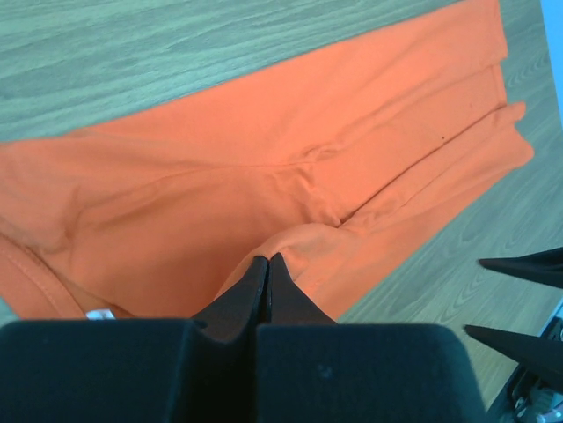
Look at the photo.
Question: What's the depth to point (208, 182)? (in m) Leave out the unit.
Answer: 0.255

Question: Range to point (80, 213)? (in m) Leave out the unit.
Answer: 0.204

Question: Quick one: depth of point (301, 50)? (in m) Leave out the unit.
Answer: 0.307

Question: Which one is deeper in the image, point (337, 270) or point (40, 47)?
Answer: point (337, 270)

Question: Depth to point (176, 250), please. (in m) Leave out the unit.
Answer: 0.245

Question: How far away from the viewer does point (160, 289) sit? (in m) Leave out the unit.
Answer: 0.238

